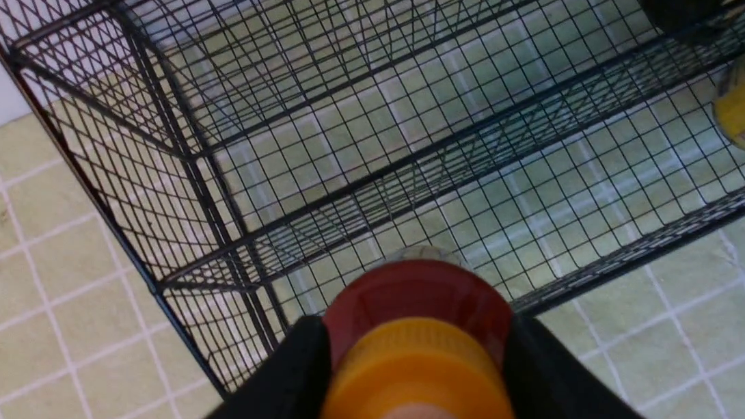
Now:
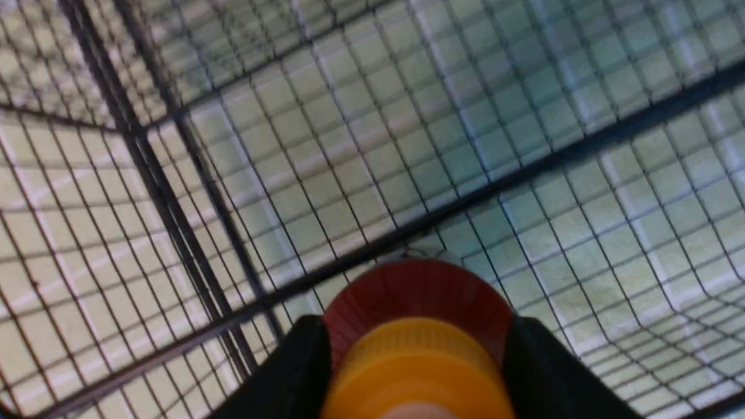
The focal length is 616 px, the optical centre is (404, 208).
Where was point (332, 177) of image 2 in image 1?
[323, 188]
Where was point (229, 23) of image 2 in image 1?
[255, 87]
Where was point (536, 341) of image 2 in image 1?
on the gripper
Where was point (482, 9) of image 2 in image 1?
[425, 87]
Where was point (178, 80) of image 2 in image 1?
[218, 123]
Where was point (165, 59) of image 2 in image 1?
[210, 109]
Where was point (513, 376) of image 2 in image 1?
on the gripper
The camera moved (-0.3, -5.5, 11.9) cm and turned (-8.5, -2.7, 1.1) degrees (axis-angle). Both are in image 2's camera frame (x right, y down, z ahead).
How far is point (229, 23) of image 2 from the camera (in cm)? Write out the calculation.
In image 1: (255, 87)
Lens distortion: small
Without the rotation = (255, 87) rotated by (8.5, 2.7, -1.1) degrees = (277, -7)
Parallax in x = 277 − 229 = 48 px
Pixels from centre = 277 − 404 = -127 px
Depth = (focal length × move right − pixels from centre × move ahead) / parallax = (616 × (-0.3) − (-127) × 11.9) / 48 = (-184.8 − (-1511.3)) / 48 = 1326.5 / 48 = 27.6 cm
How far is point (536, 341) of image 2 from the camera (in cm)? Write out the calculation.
In image 1: it moves with the camera, so can't triangulate
Estimated depth ≈ 10.2 cm
